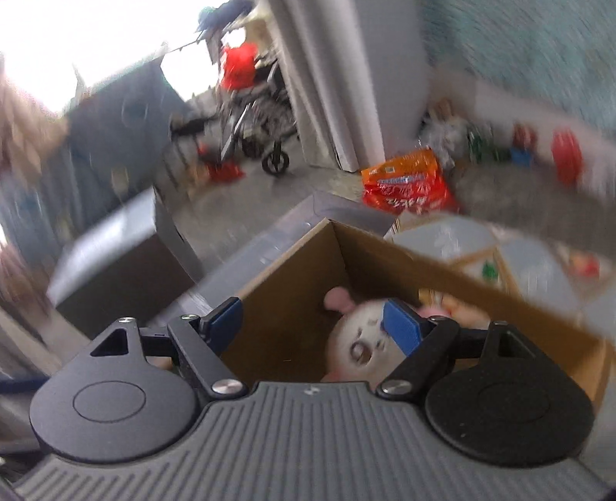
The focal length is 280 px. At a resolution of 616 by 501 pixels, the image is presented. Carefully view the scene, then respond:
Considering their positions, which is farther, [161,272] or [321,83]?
[321,83]

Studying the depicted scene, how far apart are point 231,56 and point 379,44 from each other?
1109mm

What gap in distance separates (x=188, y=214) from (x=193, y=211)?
4.1cm

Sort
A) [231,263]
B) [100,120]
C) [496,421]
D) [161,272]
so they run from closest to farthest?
[496,421] < [231,263] < [161,272] < [100,120]

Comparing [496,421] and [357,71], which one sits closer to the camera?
[496,421]

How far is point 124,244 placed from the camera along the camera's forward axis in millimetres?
816

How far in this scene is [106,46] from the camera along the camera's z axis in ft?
4.979

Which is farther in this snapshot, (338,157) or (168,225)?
(338,157)

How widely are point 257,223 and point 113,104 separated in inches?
59.77

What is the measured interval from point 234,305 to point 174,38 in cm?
276.2

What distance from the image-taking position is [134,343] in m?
0.068

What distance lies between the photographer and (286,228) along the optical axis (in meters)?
0.506

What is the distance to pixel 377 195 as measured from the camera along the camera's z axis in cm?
127.5

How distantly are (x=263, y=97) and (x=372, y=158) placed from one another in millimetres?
708

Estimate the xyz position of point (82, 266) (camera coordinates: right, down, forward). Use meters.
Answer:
(-0.870, 0.093, 0.846)

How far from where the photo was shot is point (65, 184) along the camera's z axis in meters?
1.484

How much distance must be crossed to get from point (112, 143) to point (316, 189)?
5.184ft

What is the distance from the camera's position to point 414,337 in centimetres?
9.4

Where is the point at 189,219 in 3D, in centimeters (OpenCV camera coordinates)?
(-71.9, -13.3, 161.6)

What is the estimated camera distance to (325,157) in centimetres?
155.1

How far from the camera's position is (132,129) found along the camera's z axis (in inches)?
69.26

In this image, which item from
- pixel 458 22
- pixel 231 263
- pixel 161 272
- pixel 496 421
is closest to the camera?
pixel 496 421

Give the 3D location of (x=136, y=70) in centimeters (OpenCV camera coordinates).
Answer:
(-131.3, -128.6, 160.2)
